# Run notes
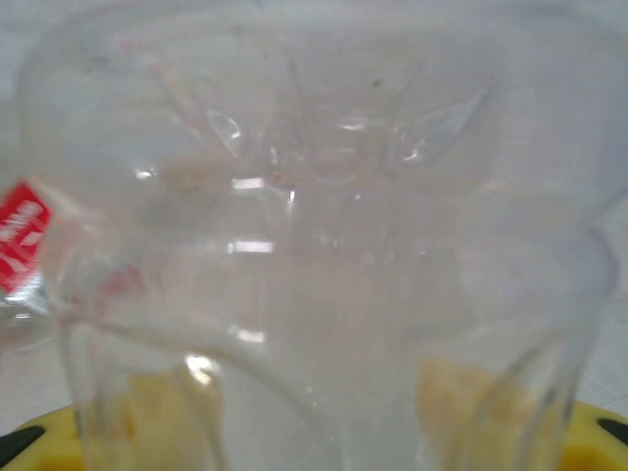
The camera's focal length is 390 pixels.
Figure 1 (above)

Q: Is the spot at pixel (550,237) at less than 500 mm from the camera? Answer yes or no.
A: Yes
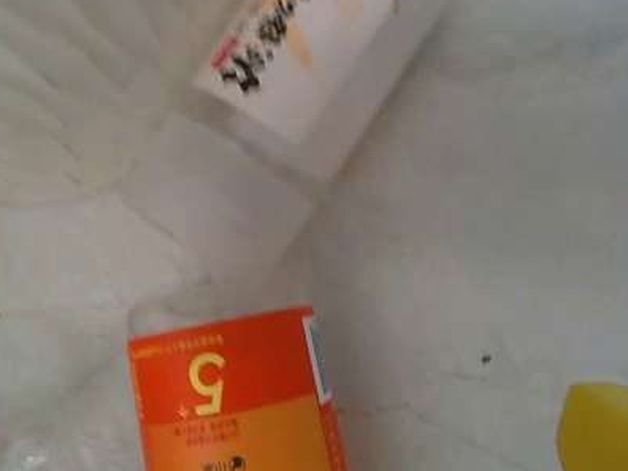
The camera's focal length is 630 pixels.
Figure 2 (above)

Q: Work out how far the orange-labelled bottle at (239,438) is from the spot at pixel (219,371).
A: 17 mm
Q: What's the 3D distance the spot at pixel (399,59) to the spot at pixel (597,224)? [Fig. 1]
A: Somewhere around 152 mm.
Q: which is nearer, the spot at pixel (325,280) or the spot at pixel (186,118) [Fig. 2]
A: Should be the spot at pixel (186,118).
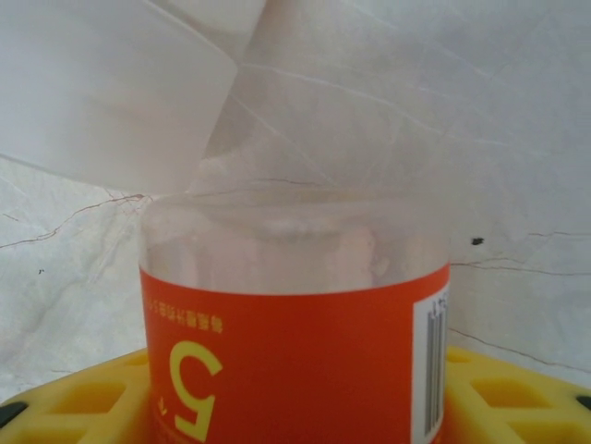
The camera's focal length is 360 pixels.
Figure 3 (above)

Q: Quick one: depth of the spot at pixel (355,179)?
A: That's 100 mm.
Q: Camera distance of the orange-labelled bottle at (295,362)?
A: The orange-labelled bottle at (295,362) sits about 53 mm away.
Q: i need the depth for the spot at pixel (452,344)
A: Looks like 100 mm.
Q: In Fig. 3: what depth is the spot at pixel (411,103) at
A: 95 mm.
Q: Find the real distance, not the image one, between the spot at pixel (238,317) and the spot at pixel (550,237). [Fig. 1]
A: About 180 mm apart.
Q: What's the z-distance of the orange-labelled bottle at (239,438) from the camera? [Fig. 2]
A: 165 mm or so.
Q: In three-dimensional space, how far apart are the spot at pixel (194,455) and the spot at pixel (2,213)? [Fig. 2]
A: I'd say 160 mm.
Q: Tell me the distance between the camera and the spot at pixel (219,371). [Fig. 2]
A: I'd estimate 167 mm.
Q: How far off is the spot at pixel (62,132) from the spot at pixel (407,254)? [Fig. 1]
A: 208 mm or so.
